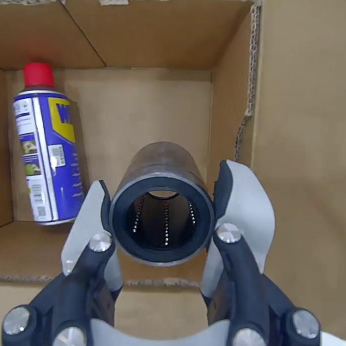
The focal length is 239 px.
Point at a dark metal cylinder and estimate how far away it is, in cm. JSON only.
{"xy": [158, 159], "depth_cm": 12.1}
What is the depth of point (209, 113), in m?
0.327
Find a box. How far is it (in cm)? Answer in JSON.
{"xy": [331, 127], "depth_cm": 13.9}
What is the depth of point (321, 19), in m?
0.137
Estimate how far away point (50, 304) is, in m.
0.078
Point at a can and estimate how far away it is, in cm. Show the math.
Location: (47, 154)
Edges: (33, 62), (62, 223)
Size in pixels = √((62 − 33)² + (223 − 62)²) = 164 px
Physical size ≈ 19.8 cm
Depth = focal length × physical size / size in pixels = 239 × 19.8 / 164 = 28.9 cm
